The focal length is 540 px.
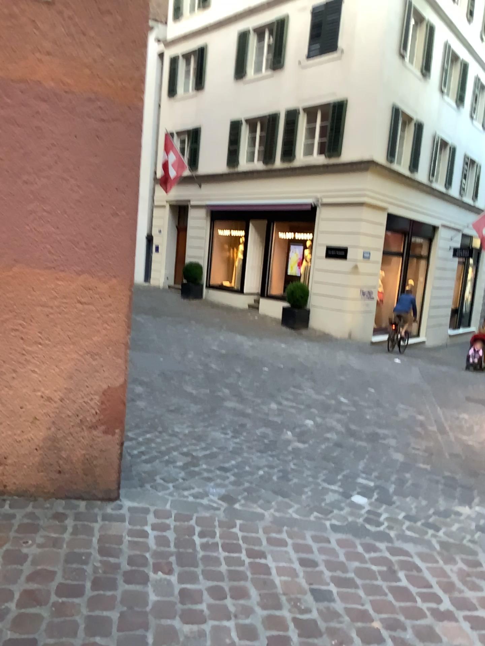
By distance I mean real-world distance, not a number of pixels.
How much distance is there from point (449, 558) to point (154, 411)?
2.52m

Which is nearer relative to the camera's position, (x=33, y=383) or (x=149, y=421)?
(x=33, y=383)

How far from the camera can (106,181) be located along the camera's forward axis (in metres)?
2.38

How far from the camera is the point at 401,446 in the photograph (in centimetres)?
421

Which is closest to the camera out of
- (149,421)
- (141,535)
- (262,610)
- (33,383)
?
(262,610)

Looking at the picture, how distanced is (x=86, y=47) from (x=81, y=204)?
0.66 m

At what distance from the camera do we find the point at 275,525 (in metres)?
2.52

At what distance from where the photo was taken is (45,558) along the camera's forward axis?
2.02 metres

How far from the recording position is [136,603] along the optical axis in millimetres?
1857

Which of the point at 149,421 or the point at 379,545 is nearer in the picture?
the point at 379,545

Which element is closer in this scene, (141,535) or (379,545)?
(141,535)

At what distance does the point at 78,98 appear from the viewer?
90.9 inches

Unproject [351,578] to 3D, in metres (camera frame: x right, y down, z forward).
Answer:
(0.44, 1.06, 2.17)

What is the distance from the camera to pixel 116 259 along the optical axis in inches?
95.7

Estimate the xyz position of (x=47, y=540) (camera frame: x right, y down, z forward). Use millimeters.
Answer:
(-765, 887, 2129)

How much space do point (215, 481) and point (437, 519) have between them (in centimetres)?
119

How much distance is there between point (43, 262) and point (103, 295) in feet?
0.96

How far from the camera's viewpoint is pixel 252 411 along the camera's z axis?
4750 millimetres

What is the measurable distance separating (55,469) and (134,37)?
77.0 inches

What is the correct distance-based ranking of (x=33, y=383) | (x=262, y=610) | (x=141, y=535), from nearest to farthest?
(x=262, y=610), (x=141, y=535), (x=33, y=383)

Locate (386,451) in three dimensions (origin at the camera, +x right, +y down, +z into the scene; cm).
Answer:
(107, 101, 399)

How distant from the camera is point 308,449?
3781 mm

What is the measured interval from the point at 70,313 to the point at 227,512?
1196 millimetres
